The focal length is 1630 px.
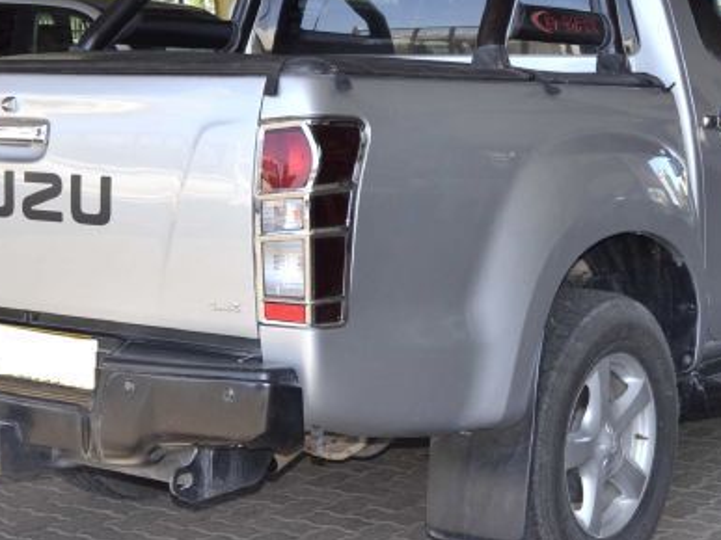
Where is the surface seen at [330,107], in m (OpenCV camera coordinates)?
(-0.07, -0.36, 3.57)

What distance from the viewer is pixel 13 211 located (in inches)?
160

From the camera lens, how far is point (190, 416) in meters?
3.72

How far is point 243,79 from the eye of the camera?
3654 mm

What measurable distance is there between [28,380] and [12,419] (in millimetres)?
107

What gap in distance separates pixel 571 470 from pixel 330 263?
1.22 m

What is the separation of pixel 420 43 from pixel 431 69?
4.62 ft

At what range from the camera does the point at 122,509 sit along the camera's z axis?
5.45 metres

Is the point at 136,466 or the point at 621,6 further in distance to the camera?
the point at 621,6

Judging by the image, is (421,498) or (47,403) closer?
(47,403)

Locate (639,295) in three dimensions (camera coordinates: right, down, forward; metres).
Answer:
(0.86, 0.08, 4.97)

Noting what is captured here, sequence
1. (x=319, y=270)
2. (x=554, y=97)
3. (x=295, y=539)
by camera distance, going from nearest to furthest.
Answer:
(x=319, y=270) → (x=554, y=97) → (x=295, y=539)

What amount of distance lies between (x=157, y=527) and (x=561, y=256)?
70.3 inches

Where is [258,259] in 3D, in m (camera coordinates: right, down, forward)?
(-0.23, -0.02, 3.64)

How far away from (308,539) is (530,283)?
4.68ft

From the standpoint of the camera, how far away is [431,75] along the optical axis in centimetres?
387

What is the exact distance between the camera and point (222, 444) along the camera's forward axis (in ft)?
12.3

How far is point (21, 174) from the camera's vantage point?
4.03 m

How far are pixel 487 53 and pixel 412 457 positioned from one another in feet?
6.93

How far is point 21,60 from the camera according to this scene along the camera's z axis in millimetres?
4403

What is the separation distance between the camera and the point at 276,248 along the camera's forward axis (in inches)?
142

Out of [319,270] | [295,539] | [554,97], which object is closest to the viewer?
[319,270]

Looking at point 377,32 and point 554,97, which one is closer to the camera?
point 554,97
